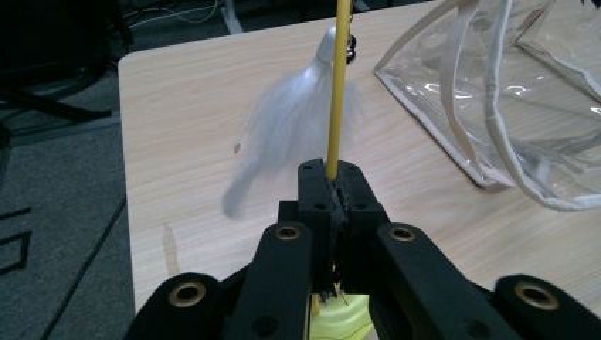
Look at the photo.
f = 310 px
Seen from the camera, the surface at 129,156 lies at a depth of thirty-two centimetres.
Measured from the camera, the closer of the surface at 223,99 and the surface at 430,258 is the surface at 430,258.
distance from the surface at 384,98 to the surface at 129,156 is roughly thirty centimetres
